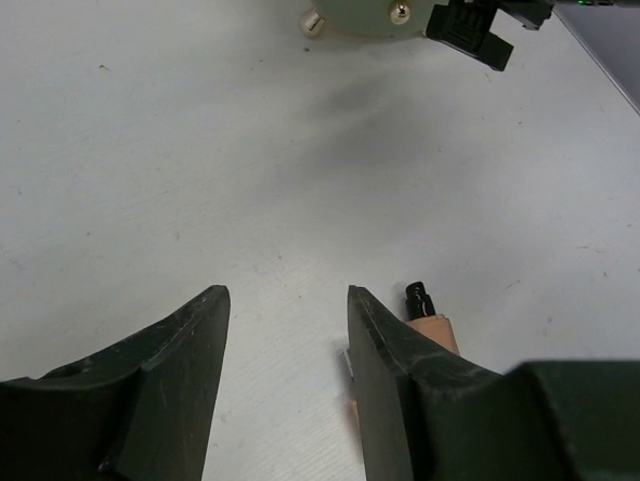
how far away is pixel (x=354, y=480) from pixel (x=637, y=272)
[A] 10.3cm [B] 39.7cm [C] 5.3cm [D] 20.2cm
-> B
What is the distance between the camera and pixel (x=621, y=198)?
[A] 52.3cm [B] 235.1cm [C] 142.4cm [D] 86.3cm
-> A
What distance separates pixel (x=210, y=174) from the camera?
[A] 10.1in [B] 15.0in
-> B
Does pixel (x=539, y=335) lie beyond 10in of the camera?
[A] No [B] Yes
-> B
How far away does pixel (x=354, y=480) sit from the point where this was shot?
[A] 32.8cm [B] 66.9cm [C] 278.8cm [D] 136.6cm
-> A
